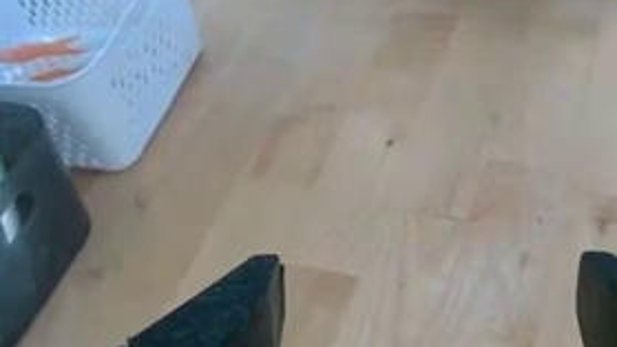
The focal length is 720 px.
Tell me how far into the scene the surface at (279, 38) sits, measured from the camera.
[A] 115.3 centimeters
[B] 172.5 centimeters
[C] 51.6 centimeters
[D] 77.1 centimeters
C
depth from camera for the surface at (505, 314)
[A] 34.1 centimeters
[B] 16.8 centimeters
A
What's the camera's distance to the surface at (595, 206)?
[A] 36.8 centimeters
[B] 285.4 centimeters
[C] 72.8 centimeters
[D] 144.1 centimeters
A
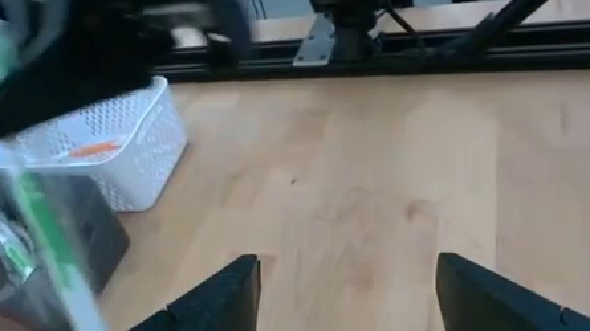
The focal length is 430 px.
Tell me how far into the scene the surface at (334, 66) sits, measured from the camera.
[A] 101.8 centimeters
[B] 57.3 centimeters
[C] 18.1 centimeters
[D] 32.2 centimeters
B
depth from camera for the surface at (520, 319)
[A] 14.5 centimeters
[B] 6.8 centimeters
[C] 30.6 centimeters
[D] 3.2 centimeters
B
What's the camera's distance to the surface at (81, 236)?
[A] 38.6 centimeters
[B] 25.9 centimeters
A
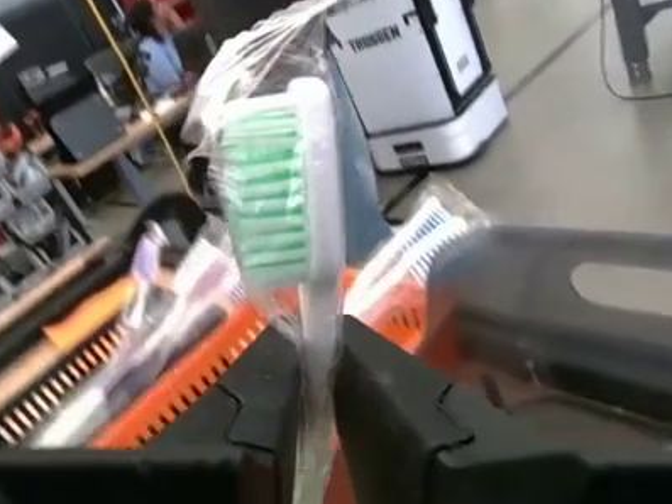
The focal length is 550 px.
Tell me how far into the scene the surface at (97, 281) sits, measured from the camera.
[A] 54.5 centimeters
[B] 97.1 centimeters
A
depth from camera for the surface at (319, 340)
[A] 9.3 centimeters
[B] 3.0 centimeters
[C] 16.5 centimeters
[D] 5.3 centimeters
A
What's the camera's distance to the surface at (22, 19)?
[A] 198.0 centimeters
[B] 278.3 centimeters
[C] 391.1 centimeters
C
